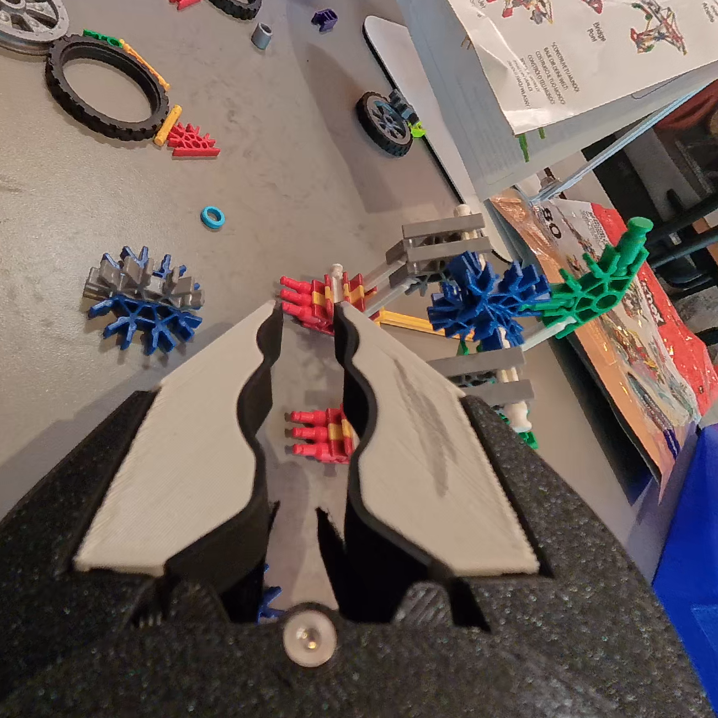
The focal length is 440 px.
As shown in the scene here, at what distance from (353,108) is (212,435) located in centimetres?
27.2

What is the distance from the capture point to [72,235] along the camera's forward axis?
5.45 inches

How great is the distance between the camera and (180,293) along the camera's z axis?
5.40 inches

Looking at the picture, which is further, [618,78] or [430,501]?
[618,78]

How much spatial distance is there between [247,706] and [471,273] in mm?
124

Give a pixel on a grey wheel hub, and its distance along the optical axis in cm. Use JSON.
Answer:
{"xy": [4, 2], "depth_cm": 14.6}

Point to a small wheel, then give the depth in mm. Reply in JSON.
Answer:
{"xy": [385, 122], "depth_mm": 297}

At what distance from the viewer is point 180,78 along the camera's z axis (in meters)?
0.197

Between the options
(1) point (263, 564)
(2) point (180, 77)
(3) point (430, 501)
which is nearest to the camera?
(3) point (430, 501)

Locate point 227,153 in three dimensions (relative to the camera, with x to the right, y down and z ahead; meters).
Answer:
(-0.062, -0.095, 0.199)

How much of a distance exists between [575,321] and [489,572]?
117 mm

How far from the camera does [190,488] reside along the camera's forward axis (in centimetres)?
7.1

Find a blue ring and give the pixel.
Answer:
(212, 218)

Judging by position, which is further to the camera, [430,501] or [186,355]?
[186,355]

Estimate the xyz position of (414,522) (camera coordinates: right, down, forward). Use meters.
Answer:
(0.008, 0.025, 0.071)

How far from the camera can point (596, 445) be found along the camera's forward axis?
323mm

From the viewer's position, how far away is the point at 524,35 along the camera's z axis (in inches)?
8.19

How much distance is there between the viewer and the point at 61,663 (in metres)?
0.046

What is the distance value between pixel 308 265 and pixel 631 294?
0.390 m

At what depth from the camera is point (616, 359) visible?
342mm
